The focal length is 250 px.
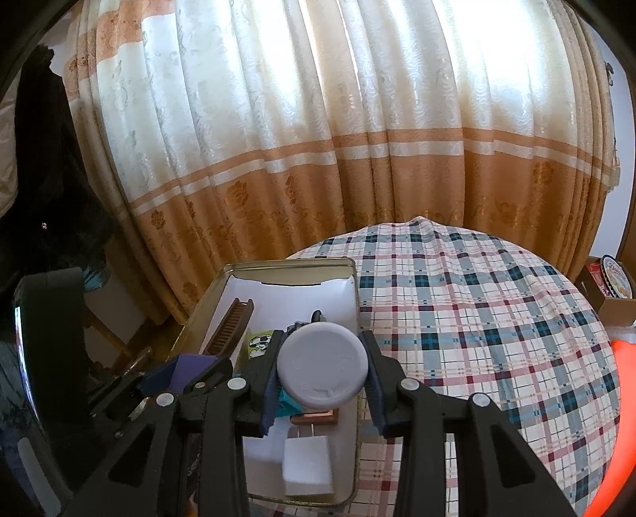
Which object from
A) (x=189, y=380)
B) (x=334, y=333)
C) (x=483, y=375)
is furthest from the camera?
(x=483, y=375)

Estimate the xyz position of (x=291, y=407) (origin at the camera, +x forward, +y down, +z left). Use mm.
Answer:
(180, 110, 24)

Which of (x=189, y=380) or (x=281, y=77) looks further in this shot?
(x=281, y=77)

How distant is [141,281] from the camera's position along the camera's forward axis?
1035 millimetres

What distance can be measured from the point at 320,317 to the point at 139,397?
0.182 metres

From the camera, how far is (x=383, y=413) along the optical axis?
0.224 ft

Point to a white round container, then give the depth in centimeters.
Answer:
(321,364), 9.0 centimeters

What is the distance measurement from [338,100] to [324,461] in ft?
2.102

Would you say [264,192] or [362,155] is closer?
[362,155]

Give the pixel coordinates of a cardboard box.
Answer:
(612, 294)

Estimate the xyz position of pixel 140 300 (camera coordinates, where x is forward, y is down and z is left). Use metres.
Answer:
(1.089, 0.146, 1.003)

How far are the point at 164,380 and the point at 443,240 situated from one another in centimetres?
43.8

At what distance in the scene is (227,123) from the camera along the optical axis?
568 mm

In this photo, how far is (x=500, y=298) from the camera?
10.56 inches

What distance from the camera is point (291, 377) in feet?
0.290

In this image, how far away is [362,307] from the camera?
318mm

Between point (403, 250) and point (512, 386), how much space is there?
27.0 cm

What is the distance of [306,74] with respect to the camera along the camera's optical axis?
427 mm

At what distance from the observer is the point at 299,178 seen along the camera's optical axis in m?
0.631

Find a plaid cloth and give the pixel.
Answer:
(477, 318)
